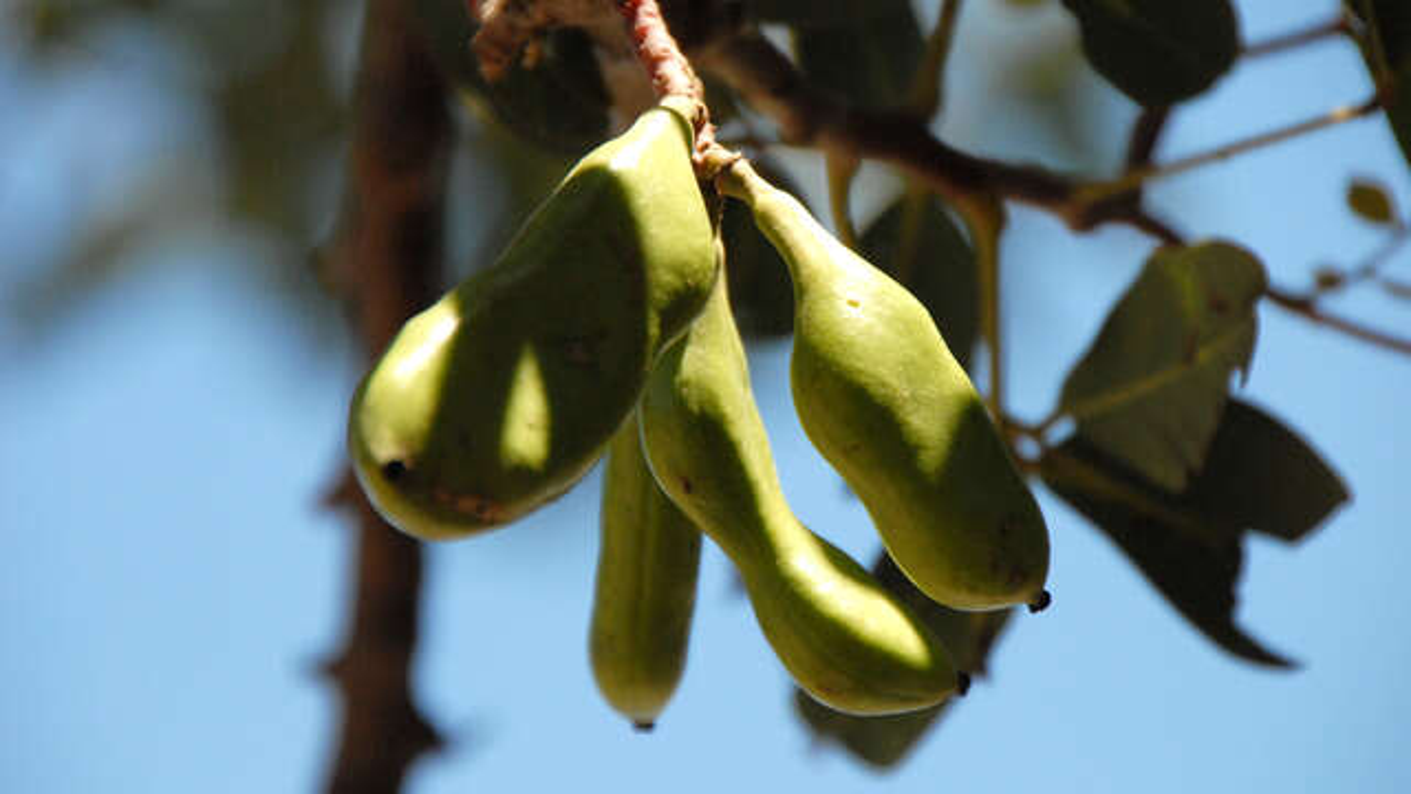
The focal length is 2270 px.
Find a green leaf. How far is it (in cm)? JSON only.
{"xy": [1160, 541], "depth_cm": 44.8}
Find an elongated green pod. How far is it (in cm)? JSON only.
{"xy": [900, 420], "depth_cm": 30.0}
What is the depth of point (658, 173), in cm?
29.5
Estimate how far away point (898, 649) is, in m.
0.306
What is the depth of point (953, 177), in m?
0.412
